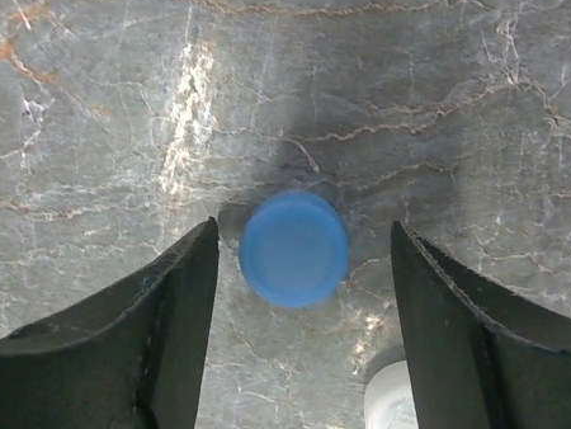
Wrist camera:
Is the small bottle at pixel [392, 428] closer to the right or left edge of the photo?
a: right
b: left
a

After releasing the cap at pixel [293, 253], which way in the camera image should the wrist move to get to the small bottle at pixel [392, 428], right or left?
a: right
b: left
a

